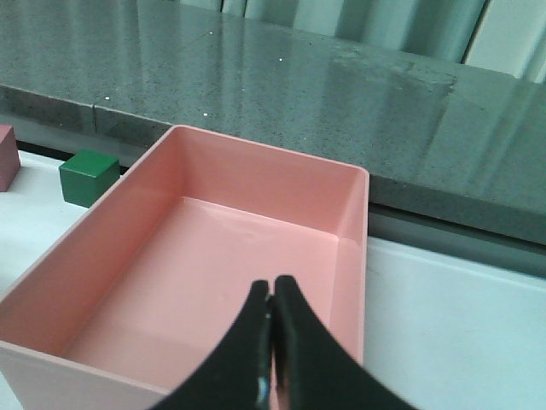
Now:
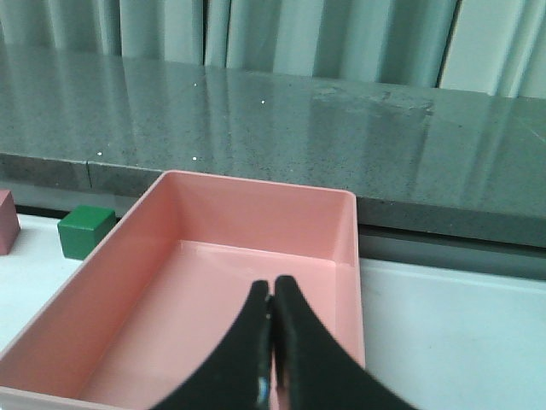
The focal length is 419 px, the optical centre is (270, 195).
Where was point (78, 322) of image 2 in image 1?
[75, 274]
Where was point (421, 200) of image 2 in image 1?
[435, 184]
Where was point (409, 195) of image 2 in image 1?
[424, 178]
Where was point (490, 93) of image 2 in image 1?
[517, 76]
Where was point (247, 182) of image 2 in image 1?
[259, 146]
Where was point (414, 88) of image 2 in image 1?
[439, 61]
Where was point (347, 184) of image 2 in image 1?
[361, 160]
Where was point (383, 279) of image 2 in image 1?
[385, 260]
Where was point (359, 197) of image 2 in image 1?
[372, 175]
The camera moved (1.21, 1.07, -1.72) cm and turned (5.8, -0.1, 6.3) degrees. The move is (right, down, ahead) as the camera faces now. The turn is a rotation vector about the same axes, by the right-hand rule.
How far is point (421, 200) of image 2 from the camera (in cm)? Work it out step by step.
In image 1: (435, 184)
Lens distortion: small
Without the rotation = (435, 184) rotated by (-5.8, 0.1, -6.3) degrees = (436, 208)
Parallax in x = 436 − 421 = 15 px
Pixels from centre = 436 − 270 = 166 px
Depth = (focal length × move right − pixels from centre × move ahead) / parallax = (419 × 1.21 − 166 × (-1.72)) / 15 = (506.99 − (-285.52)) / 15 = 792.51 / 15 = 52.8 cm
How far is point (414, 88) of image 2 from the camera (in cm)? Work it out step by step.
In image 1: (439, 61)
Lens distortion: small
Without the rotation = (439, 61) rotated by (-5.8, 0.1, -6.3) degrees = (422, 89)
Parallax in x = 422 − 414 = 8 px, too small to triangulate
Depth by eye ≈ 106.8 cm
